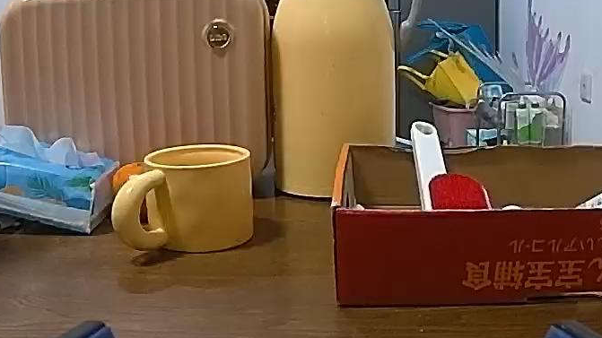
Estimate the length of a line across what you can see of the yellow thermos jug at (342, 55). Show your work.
True size ≈ 13.5 cm
Edge pixels: (273, 50), (395, 60)
Apparent size = sqrt((395 - 273)^2 + (60 - 50)^2) = 122 px
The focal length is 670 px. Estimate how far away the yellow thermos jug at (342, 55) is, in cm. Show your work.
Distance from the camera = focal length * true size / apparent size = 670 * 13.5 / 122 = 74.1 cm
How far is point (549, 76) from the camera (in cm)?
246.6
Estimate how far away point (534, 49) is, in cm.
266.7
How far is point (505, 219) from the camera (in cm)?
43.3
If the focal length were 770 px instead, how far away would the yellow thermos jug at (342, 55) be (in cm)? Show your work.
Distance from the camera = focal length * true size / apparent size = 770 * 13.5 / 122 = 85.2 cm
